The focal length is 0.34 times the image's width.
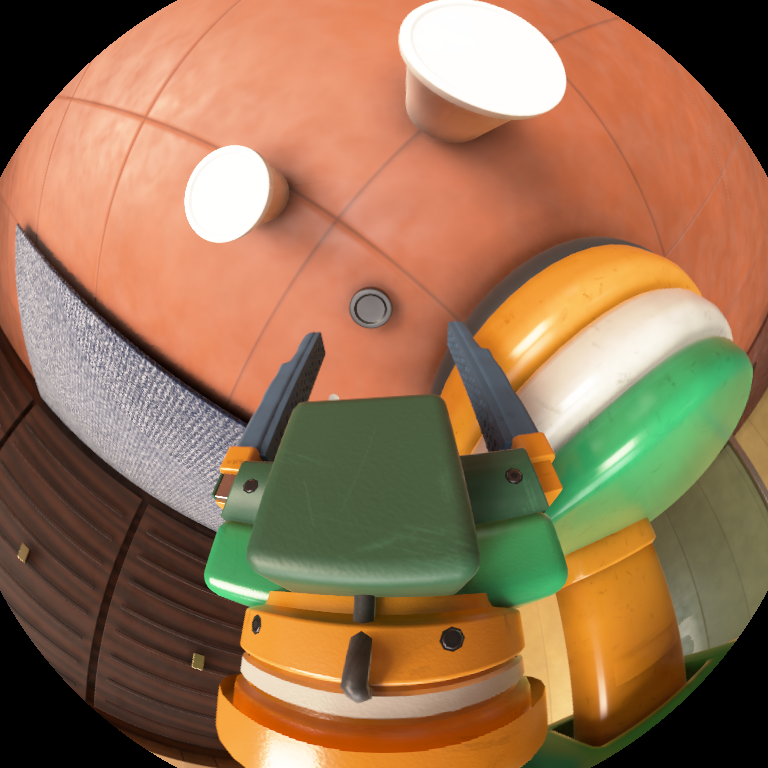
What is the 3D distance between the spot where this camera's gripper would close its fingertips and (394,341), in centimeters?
10.8

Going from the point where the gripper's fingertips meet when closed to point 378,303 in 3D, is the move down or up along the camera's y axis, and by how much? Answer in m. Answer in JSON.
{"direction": "up", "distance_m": 0.044}

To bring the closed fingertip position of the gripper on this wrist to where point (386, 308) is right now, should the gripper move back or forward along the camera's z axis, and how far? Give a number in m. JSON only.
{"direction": "forward", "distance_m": 0.070}

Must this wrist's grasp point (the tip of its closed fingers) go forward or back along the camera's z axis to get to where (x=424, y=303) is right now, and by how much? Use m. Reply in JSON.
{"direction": "forward", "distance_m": 0.082}

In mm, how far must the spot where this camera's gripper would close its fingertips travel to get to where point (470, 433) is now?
102

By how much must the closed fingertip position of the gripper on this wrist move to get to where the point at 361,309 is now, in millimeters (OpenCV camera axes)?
(-22, -40, 72)

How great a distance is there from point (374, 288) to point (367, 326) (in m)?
0.038

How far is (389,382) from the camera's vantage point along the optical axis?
30.4cm

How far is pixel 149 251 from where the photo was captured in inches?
7.60

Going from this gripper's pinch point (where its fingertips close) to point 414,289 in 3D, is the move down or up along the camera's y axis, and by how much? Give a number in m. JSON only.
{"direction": "up", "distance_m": 0.060}

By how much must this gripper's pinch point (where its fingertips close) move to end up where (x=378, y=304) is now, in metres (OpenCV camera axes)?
(-0.006, -0.044, 0.069)

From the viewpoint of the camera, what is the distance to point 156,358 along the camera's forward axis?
0.281 meters

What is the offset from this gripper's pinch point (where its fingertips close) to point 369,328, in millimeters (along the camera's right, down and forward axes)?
(-14, -23, 82)

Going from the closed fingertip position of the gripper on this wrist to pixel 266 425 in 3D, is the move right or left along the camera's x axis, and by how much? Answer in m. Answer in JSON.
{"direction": "left", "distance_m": 0.046}

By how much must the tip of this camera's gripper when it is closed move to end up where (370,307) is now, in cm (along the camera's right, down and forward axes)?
(-1.3, -4.1, 7.1)

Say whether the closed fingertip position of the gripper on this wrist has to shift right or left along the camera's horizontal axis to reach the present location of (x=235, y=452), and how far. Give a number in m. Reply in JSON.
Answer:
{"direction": "left", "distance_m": 0.052}

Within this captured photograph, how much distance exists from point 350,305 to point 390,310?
0.122ft

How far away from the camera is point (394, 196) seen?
18.7cm

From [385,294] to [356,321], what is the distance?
1.50 inches

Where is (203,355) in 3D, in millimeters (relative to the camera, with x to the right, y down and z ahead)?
(-231, -36, 280)
